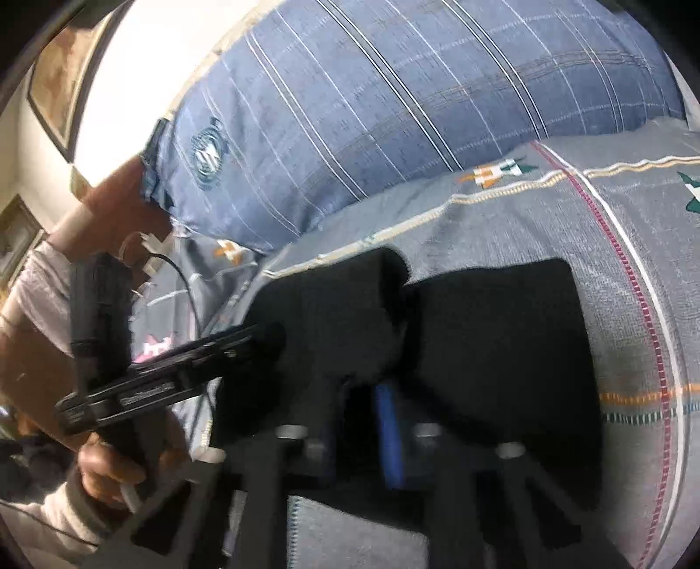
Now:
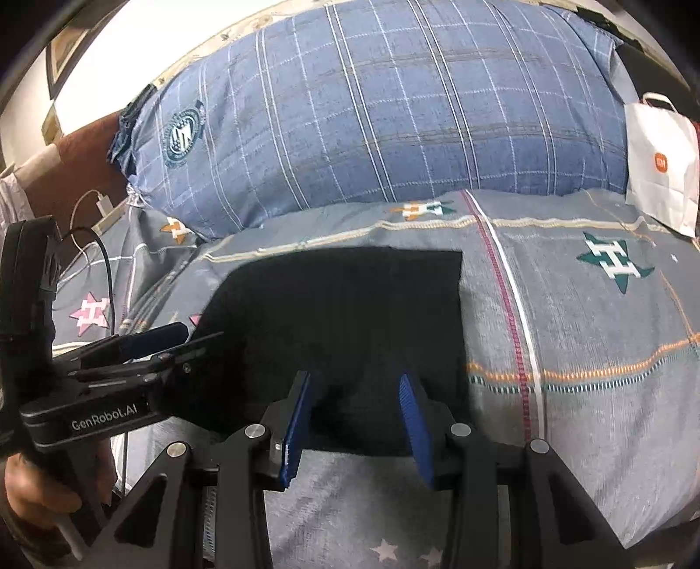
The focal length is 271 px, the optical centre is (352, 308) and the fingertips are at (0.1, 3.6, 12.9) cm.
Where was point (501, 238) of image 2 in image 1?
[603, 194]
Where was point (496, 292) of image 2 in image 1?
[619, 270]
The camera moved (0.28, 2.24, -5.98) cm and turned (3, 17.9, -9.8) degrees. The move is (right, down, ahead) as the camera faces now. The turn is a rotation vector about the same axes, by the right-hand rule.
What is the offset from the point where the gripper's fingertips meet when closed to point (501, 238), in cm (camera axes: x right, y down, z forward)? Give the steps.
Match in image 1: (603, 194)
Lens distortion: too large to triangulate
Depth ≈ 25.2 cm
Right of the camera ≈ 16.0 cm
Down from the camera ≈ -7.5 cm
From the fingertips = (right, down, depth) - fingertips = (16.0, -7.5, 25.2) - (0.1, 3.6, 12.9) = (15.9, -11.1, 12.3) cm
Would closing now pinch that exact spot? no
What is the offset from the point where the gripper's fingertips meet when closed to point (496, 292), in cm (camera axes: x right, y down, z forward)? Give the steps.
Match in image 1: (619, 270)
Lens distortion: too large to triangulate
Depth ≈ 20.6 cm
Right of the camera ≈ 12.2 cm
Down from the camera ≈ -1.4 cm
From the fingertips = (right, down, depth) - fingertips = (12.2, -1.4, 20.6) - (0.1, 3.6, 12.9) = (12.1, -5.0, 7.7) cm
Would closing now pinch that exact spot? no
